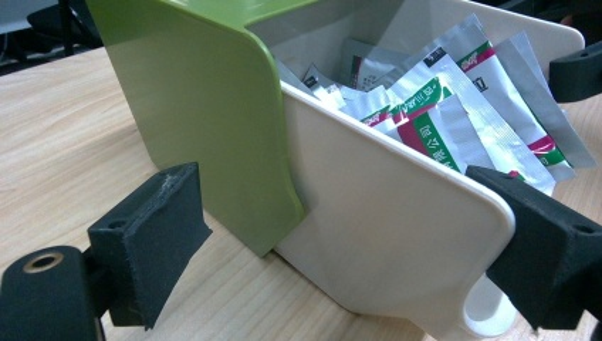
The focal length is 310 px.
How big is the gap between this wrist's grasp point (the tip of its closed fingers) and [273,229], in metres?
0.044

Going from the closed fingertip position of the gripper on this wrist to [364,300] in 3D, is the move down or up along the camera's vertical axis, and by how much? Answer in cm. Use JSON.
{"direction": "down", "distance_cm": 4.7}

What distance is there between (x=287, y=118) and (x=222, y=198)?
8.6cm

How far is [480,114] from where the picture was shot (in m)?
0.137

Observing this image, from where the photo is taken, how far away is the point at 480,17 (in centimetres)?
15.6

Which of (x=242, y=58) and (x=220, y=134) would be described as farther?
(x=220, y=134)

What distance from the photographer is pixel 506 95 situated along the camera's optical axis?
0.139 meters

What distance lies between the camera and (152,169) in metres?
0.228

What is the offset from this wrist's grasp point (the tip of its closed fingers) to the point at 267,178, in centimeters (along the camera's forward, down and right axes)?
(1.0, -0.3, -2.3)

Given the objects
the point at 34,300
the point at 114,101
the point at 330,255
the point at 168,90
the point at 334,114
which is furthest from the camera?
the point at 114,101

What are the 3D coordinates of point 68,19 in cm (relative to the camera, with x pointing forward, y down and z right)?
(79.6, -39.4, -60.2)

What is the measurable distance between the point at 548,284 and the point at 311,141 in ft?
0.193

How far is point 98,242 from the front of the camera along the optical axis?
0.211 feet

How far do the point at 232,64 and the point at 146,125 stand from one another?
0.119 meters

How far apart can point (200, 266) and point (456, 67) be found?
0.169m

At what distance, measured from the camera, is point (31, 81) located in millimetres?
317

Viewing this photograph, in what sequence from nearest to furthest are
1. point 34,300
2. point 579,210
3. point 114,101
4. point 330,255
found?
point 34,300 < point 330,255 < point 579,210 < point 114,101

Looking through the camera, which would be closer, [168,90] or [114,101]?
[168,90]

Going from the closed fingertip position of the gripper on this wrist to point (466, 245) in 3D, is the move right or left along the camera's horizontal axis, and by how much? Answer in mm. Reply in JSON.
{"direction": "right", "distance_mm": 27}

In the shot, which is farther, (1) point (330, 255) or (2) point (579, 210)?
(2) point (579, 210)

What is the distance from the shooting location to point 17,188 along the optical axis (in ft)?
0.695

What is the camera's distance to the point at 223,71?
105mm

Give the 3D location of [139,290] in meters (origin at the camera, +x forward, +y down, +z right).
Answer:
(0.069, 0.027, -0.036)

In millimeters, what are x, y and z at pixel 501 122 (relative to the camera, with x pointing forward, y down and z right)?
(135, -21, 90)

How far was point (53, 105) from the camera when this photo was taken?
0.285 m

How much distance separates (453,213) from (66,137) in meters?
0.297

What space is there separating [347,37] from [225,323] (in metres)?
0.189
